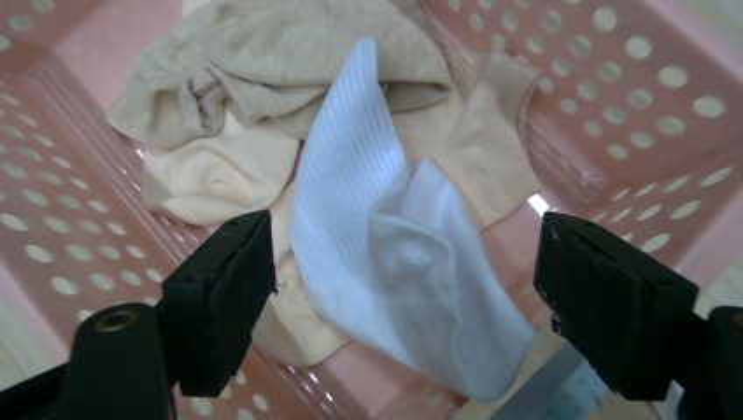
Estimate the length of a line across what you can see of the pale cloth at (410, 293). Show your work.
Real size: about 12.1 cm
Edges: (315, 121), (466, 394)
Apparent size = sqrt((466 - 315)^2 + (394 - 121)^2) = 312 px
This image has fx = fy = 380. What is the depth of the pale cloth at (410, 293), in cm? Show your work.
Distance from the camera = focal length * real size / apparent size = 380 * 12.1 / 312 = 14.7 cm
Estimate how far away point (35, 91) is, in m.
0.209
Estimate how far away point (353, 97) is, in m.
0.156
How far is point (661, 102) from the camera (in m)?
0.137
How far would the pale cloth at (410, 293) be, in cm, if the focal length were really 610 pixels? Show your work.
Distance from the camera = focal length * real size / apparent size = 610 * 12.1 / 312 = 23.7 cm
